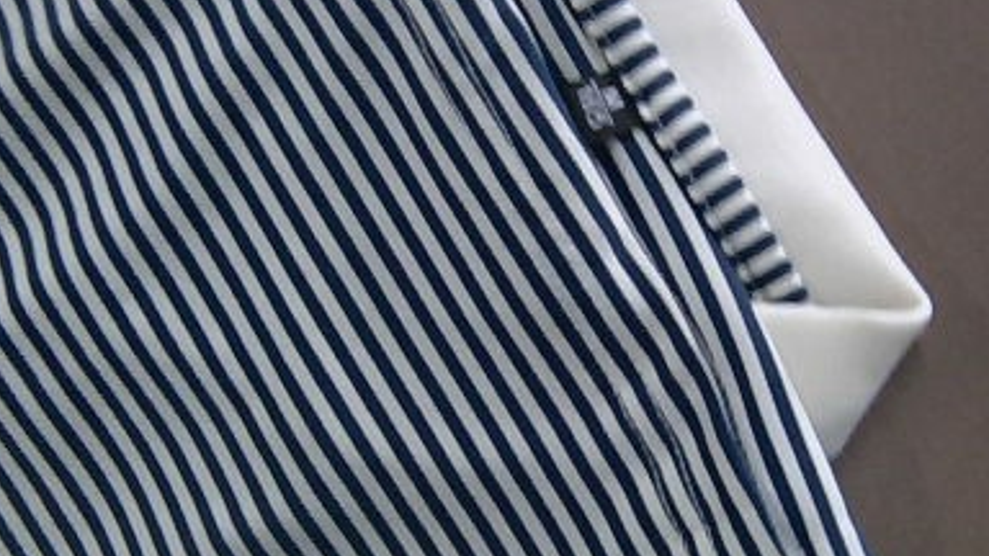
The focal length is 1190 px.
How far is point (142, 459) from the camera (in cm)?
25.9
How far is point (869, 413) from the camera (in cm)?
25.4
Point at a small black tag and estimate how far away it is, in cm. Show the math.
Location: (601, 106)
Opposite edges: (592, 77), (612, 138)
Size in the image = √((612 - 592)² + (138 - 77)²) = 64 px
Real size ≈ 1.3 cm
Depth = focal length · real size / size in the image = 1190 · 1.3 / 64 = 24.2 cm
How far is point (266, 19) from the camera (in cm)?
25.1
